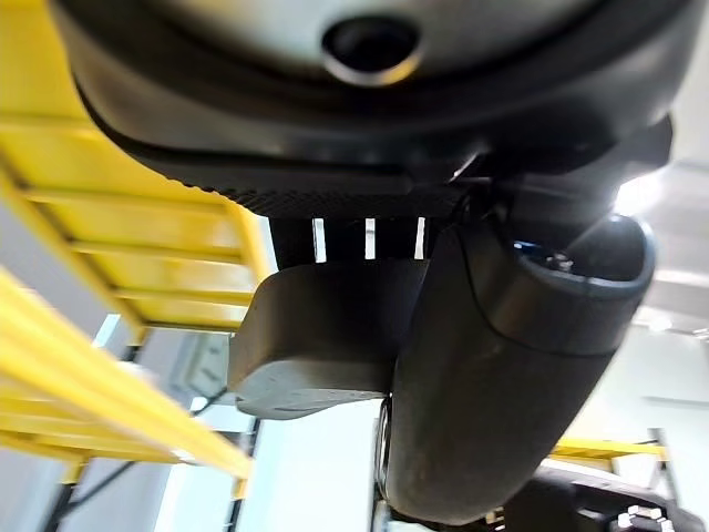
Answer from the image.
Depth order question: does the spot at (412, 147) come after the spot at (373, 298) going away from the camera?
no
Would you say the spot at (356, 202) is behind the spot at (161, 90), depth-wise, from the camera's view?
yes
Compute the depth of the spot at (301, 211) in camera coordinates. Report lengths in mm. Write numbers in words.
eighty-four millimetres
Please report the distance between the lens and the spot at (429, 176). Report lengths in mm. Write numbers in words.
sixty-three millimetres
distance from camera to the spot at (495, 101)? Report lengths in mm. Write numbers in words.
forty-nine millimetres
